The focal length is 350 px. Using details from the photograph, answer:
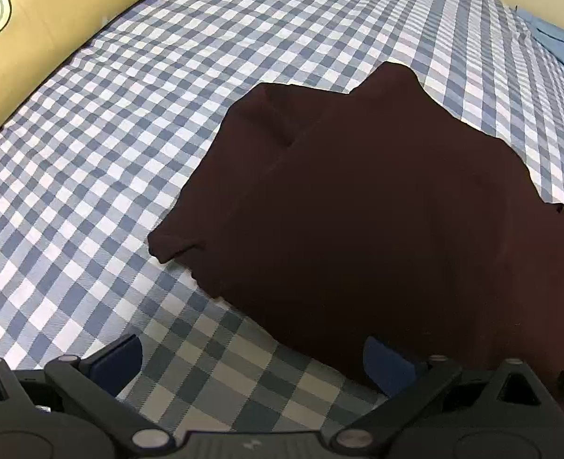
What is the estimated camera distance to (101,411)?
0.062 m

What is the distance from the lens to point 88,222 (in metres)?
0.269

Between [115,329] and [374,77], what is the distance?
36.3cm

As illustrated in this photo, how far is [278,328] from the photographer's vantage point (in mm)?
233

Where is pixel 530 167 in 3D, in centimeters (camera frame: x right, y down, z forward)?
(34.2, -9.1, 38.0)

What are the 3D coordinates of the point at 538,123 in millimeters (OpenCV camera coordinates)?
(433, -186, 445)

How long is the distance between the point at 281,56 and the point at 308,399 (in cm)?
37.7

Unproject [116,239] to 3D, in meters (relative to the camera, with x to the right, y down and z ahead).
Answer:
(-0.138, 0.007, 0.267)

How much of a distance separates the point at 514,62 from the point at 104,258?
0.789m

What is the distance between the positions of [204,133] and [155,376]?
0.227 metres

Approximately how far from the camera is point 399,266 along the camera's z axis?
0.856 ft

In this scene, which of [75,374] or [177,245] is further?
[177,245]

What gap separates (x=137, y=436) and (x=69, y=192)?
28.9 centimetres

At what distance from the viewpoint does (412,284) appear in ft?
0.839

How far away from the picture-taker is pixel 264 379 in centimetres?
23.8

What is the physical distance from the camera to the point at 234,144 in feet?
0.947

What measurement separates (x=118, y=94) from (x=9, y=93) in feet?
0.446

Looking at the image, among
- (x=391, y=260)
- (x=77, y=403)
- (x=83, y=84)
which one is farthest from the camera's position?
(x=83, y=84)

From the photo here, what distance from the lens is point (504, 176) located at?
0.346m

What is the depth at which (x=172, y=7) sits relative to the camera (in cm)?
42.4

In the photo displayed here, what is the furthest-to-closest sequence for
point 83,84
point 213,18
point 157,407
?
point 213,18 → point 83,84 → point 157,407

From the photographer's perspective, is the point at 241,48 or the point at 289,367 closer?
the point at 289,367

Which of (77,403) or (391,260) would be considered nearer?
(77,403)
